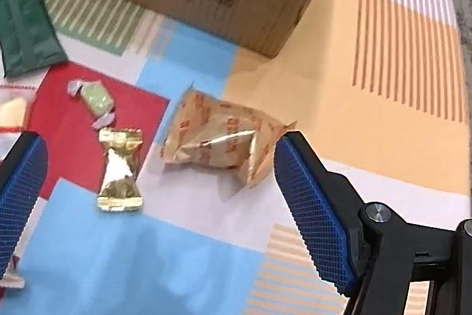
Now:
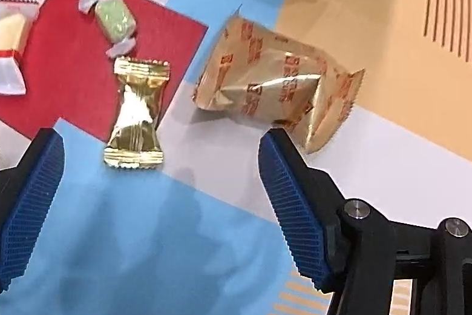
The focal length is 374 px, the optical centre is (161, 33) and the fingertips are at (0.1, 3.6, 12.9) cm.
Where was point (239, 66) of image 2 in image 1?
[194, 128]
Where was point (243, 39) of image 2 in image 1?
[196, 107]
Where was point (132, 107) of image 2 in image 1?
[116, 165]
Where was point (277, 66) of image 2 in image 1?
[222, 127]
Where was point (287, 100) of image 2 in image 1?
[231, 151]
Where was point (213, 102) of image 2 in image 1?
[175, 157]
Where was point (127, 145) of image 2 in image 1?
[114, 193]
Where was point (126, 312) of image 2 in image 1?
out of view
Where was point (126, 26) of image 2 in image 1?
[106, 104]
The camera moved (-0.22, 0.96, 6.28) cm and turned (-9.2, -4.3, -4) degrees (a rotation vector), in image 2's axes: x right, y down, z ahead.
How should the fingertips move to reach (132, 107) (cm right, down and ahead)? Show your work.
In image 1: (116, 165)
Lens distortion: small
Without the rotation = (116, 165) rotated by (9.2, 4.3, 4) degrees = (139, 98)
Shift in y = 98 - 107 = -9 px, too small to triangulate
Depth by eye ~ 18.9 cm
Right of the camera = (x - centre x) * depth / focal length = (132 - 161) * 18.9 / 374 = -1.5 cm
Down from the camera = (y - centre y) * depth / focal length = (107 - 33) * 18.9 / 374 = 3.7 cm
Offset = (right, down, depth) - fingertips = (-1.5, 3.7, 18.9) - (0.1, 3.6, 12.9) = (-1.6, 0.1, 6.0) cm
Would closing now pinch that exact spot? no
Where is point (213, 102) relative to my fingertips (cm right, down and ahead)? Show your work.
In image 1: (175, 157)
Lens distortion: too large to triangulate
Depth by eye ~ 17.3 cm
Right of the camera = (x - centre x) * depth / focal length = (213 - 161) * 17.3 / 374 = 2.4 cm
Down from the camera = (y - centre y) * depth / focal length = (102 - 33) * 17.3 / 374 = 3.2 cm
Offset = (right, down, depth) - fingertips = (2.4, 3.2, 17.3) - (0.1, 3.6, 12.9) = (2.3, -0.4, 4.4) cm
Would closing now pinch that exact spot? no
